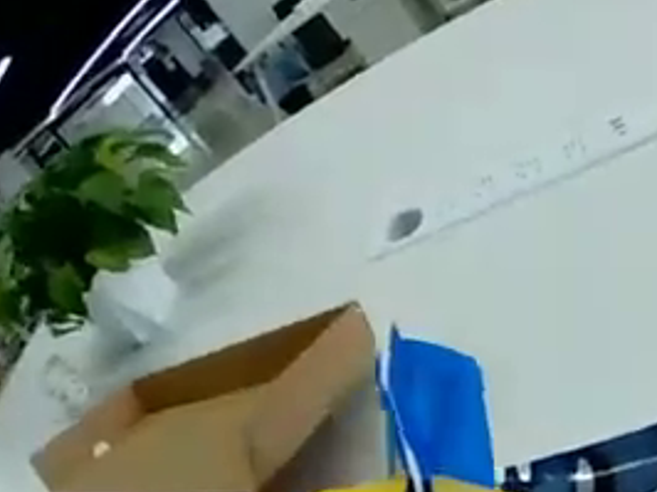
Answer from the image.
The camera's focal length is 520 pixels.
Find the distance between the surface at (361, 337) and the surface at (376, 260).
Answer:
It comes to 0.159m.
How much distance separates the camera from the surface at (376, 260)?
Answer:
Looks like 0.483m.
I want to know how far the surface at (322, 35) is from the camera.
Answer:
That's 4.646m.
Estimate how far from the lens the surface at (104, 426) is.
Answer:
Its depth is about 0.466m.
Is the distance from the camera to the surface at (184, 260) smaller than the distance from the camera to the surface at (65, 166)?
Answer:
Nope
